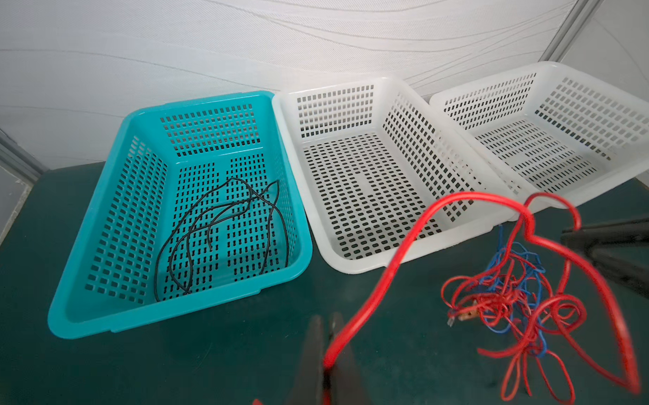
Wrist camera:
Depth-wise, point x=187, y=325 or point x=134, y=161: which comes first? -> point x=187, y=325
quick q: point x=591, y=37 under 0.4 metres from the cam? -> Nope
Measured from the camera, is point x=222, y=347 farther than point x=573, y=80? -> Nope
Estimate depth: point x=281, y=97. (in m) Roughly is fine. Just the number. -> 0.43
